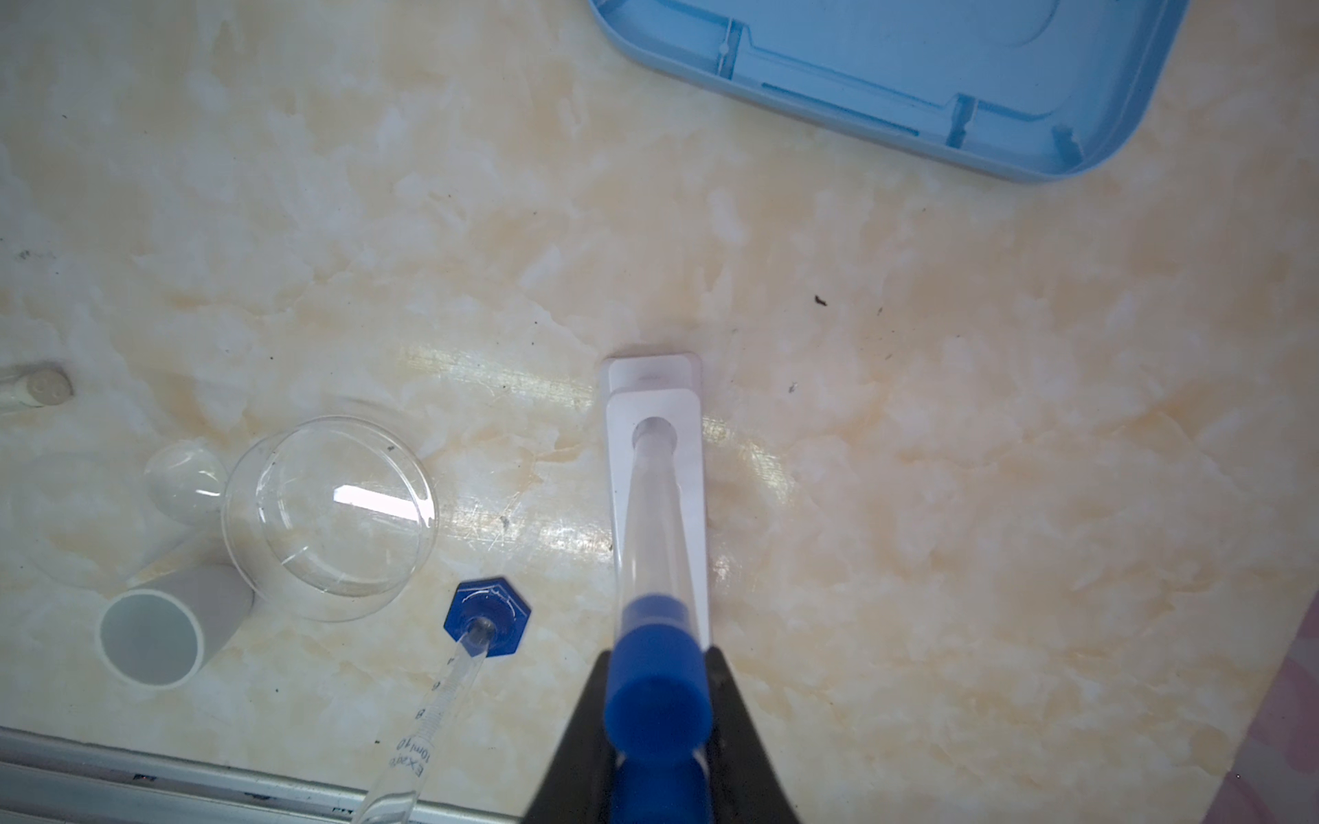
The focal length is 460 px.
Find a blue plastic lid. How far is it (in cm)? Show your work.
Location: (657, 688)
Edges: (606, 691), (708, 691)
Size in the image = 708 − 606 = 102 px
Actual size ≈ 1.4 cm
Distance = focal length × actual size ÷ size in the image = 460 × 1.4 ÷ 102 = 6.3 cm
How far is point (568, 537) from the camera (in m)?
0.24
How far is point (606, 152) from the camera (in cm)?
20.5
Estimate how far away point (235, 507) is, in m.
0.23
